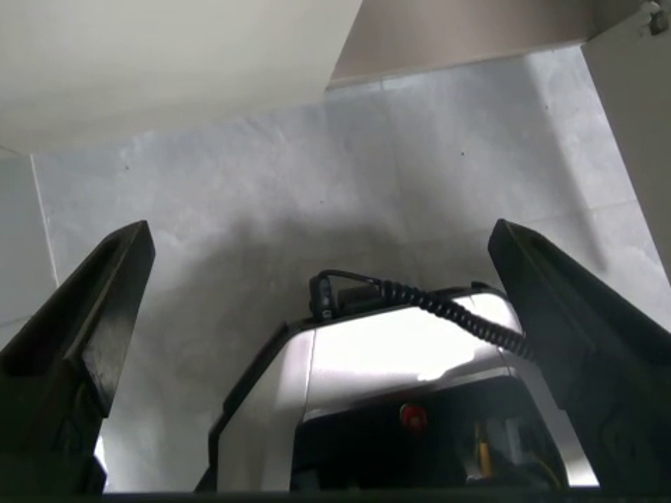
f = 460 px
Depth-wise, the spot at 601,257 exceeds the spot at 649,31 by 246 millimetres.
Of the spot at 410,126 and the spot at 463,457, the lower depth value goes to the spot at 463,457.
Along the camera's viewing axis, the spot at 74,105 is 437 millimetres out.
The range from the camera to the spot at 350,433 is 498 millimetres.
